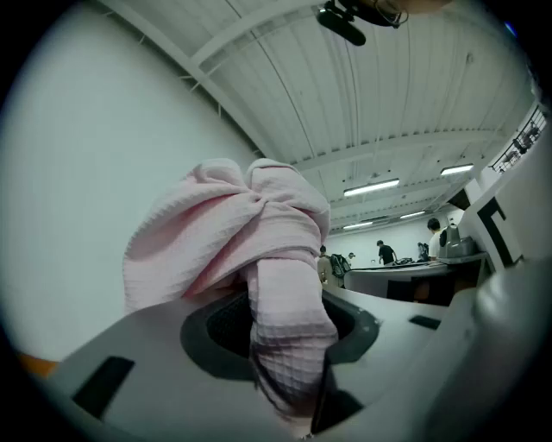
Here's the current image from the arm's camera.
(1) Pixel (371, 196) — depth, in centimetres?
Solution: roughly 272.5 centimetres
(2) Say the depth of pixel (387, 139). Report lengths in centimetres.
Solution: roughly 129.4 centimetres
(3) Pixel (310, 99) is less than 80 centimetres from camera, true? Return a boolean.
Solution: false
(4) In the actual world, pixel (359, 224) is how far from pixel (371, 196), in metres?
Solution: roughly 1.132 metres
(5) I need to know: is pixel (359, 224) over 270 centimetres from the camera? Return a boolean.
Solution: true
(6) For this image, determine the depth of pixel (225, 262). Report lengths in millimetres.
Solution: roughly 85 millimetres
